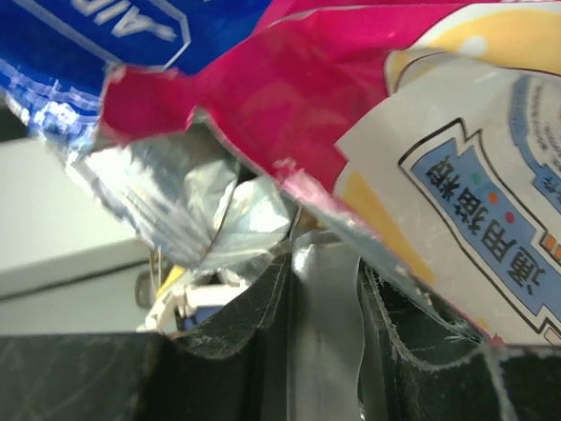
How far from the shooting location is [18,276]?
2.564 meters

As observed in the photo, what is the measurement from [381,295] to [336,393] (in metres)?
0.031

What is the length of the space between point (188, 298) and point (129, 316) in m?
1.749

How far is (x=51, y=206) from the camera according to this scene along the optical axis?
2.652m

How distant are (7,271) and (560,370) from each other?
2923 mm

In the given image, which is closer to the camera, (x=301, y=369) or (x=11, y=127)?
(x=301, y=369)

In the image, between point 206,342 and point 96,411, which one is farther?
point 206,342

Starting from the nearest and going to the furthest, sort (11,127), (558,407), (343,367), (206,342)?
1. (558,407)
2. (206,342)
3. (343,367)
4. (11,127)

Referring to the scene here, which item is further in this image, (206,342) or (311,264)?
(311,264)

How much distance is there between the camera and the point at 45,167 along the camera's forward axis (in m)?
2.754

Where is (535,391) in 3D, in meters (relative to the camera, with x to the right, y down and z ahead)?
(0.023, 0.016, 0.034)

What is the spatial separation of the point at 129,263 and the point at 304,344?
9.634ft

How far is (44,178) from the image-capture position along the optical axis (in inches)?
107.08

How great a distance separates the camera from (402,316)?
3.48 inches

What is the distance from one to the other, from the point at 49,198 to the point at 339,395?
2923mm

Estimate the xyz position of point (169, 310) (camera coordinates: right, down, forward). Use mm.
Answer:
(-295, 267, 1151)

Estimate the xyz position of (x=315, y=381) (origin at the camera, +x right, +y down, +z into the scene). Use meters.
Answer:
(0.010, 0.047, 0.112)

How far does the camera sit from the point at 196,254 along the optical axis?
0.635 feet

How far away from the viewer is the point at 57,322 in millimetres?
2658

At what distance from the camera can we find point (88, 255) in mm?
2635

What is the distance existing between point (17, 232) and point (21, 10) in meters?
2.838

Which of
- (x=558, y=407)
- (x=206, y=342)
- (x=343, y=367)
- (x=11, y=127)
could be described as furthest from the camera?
(x=11, y=127)

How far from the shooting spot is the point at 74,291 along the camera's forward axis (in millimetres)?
2751
